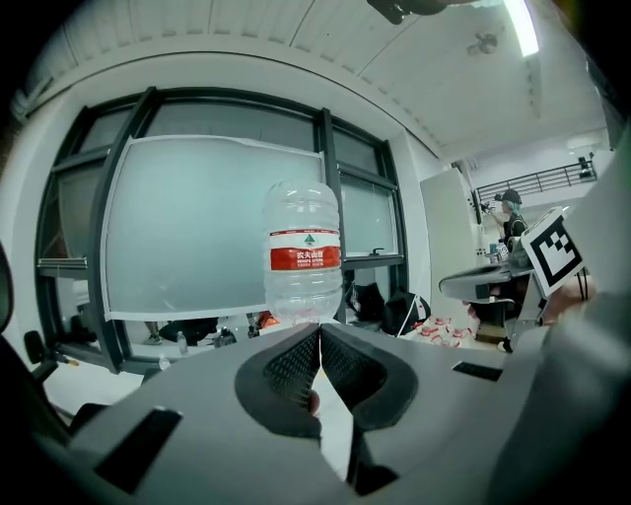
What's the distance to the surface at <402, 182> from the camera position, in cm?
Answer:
Close to 148.3 cm.
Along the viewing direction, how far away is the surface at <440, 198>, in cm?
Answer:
Approximately 113.9 cm.
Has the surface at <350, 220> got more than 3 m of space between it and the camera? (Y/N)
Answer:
N
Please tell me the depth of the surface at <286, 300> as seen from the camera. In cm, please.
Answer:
Its depth is about 36.0 cm.
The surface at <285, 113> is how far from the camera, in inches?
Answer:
43.2 in.
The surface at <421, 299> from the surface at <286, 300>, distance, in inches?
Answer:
Best guess: 49.2 in.
